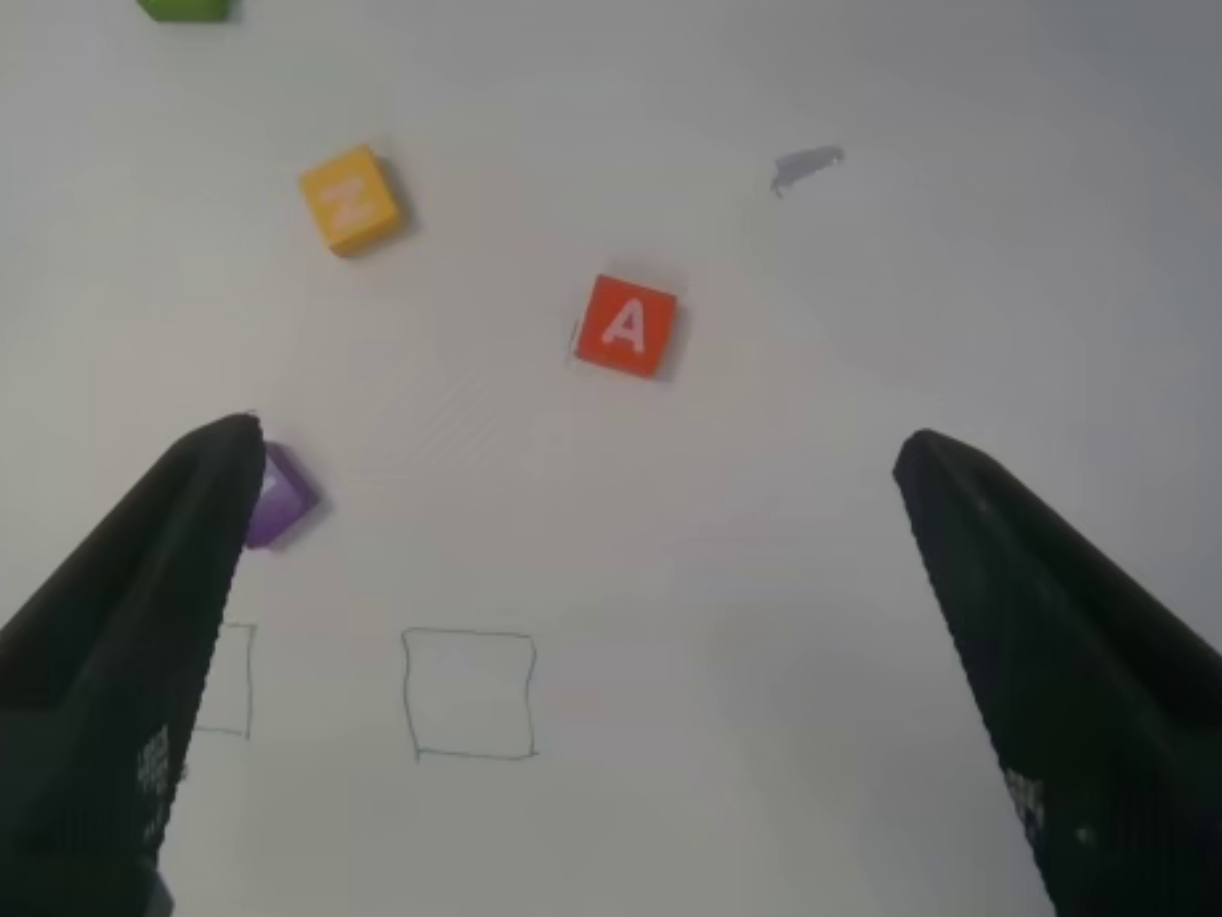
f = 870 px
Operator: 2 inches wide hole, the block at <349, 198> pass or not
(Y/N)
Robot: Y
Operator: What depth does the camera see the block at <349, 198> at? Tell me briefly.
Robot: 12.4 inches or so.
